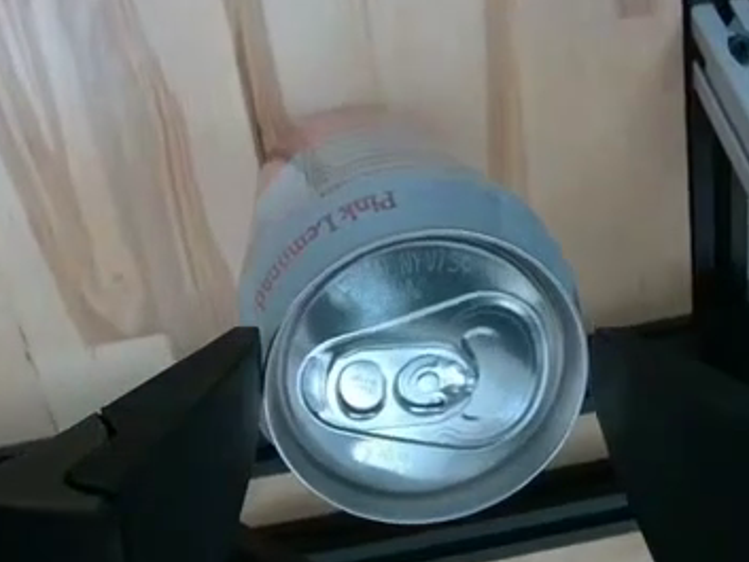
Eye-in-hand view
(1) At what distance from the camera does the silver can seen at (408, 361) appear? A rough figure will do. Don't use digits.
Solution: Five inches.
